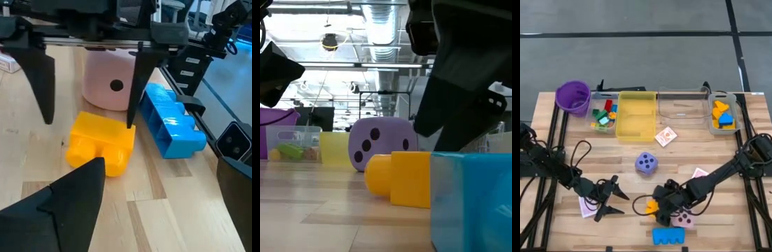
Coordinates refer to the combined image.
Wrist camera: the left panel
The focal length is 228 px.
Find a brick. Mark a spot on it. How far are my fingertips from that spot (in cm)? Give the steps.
Where the fingertips would meet: pixel (165, 167), depth ≈ 11.0 cm
Brick: pixel (101, 143), depth ≈ 22.4 cm
Ahead = object depth - fingertip depth = 22.4 - 11.0 = 11.4 cm
Right of the fingertips ≈ -5.3 cm
Down from the fingertips ≈ -0.4 cm
Distance = √(ahead² + right² + down²) = √(11.4² + (-5.3)² + (-0.4)²) = 12.6 cm
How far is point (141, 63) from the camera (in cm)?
20.0
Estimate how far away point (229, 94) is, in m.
2.689
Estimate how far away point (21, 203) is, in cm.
6.2
